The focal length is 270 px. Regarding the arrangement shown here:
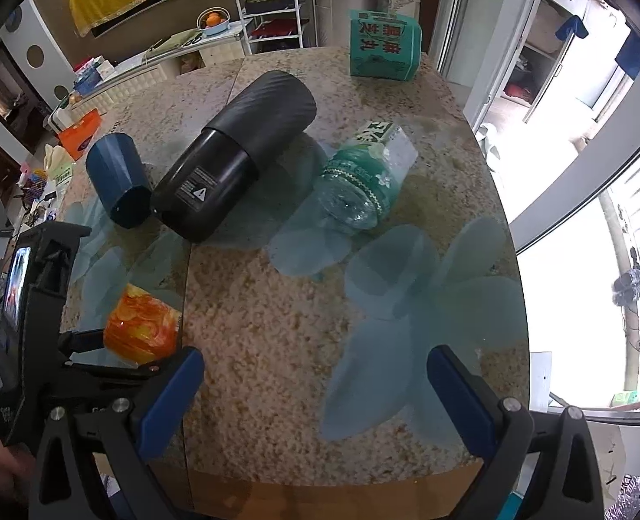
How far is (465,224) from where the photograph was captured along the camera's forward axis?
235mm

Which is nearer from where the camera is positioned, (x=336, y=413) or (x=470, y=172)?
(x=336, y=413)

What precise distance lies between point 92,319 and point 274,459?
25.6cm

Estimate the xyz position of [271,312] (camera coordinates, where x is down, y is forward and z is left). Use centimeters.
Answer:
(4.4, 21.7, 4.0)

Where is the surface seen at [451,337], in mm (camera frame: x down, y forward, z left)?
(65, 201, -113)

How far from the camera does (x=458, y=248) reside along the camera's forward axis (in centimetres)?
22.8

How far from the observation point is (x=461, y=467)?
0.16 meters

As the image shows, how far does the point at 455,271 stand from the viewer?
220 mm

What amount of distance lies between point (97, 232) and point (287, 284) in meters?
0.28

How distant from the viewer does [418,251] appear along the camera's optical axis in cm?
22.9

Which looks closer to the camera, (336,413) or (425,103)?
(336,413)

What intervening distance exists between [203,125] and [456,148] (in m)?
0.33

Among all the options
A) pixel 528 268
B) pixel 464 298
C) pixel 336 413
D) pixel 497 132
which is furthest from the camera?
pixel 497 132

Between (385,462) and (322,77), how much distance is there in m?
0.47

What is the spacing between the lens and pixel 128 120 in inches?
13.59

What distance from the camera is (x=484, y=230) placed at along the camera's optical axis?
0.762 feet

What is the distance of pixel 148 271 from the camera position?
0.24 meters

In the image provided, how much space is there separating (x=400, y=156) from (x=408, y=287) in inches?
4.31

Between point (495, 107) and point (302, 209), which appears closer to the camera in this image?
point (302, 209)

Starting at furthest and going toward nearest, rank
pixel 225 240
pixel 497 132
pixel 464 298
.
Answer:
1. pixel 497 132
2. pixel 225 240
3. pixel 464 298

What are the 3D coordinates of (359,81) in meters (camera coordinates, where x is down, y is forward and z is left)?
(-0.258, 0.319, -0.056)

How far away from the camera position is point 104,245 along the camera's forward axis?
25.4 centimetres

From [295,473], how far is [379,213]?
22.4cm
